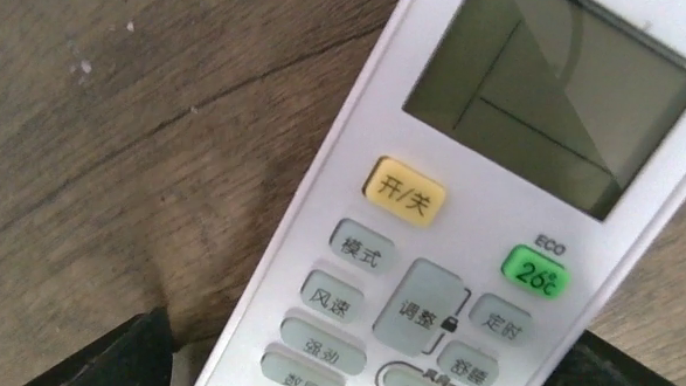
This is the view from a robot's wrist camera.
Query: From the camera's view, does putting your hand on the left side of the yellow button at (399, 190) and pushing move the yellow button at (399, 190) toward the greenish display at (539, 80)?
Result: Yes.
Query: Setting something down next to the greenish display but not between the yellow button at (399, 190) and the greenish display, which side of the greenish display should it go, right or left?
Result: Right.
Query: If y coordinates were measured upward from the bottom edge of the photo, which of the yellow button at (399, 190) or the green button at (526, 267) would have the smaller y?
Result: The green button.
